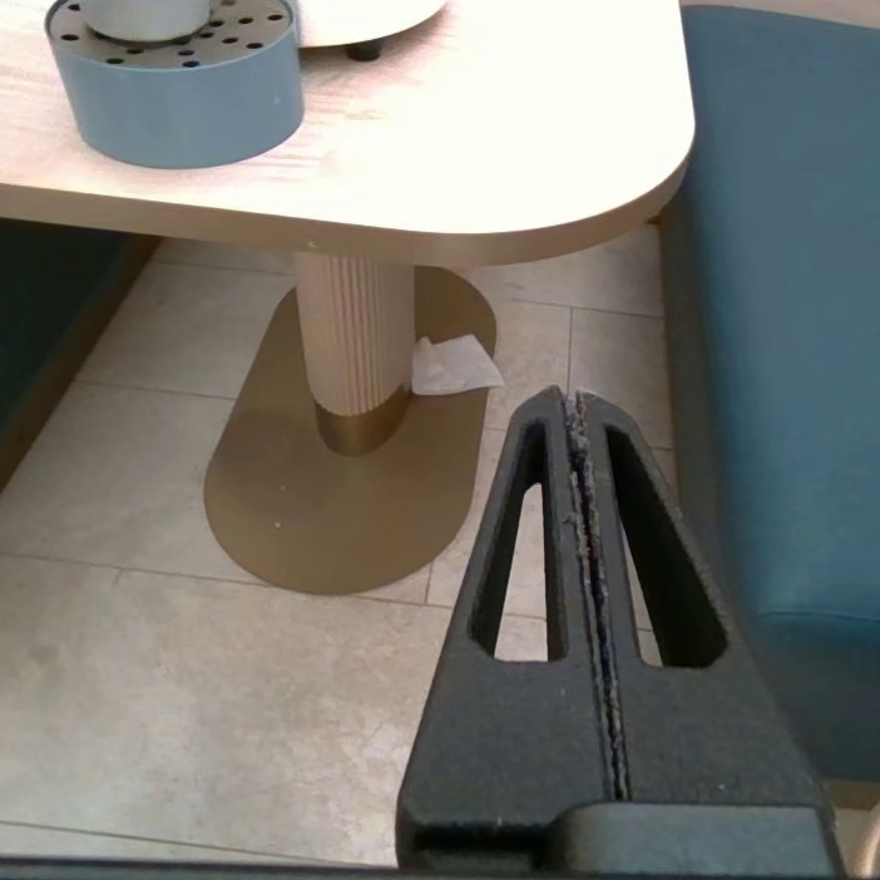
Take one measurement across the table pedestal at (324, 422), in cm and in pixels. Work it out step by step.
Physical size ≈ 38.2 cm
Opposite edges: (233, 408), (478, 448)
Apparent size = √((478 - 233)² + (448 - 408)²) = 248 px
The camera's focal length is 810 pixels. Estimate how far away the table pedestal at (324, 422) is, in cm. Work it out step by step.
Depth = focal length × physical size / apparent size = 810 × 38.2 / 248 = 124.8 cm
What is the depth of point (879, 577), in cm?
62.3
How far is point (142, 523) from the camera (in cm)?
108.7
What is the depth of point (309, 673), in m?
0.976
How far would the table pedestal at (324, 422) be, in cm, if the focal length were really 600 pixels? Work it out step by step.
Depth = focal length × physical size / apparent size = 600 × 38.2 / 248 = 92.4 cm
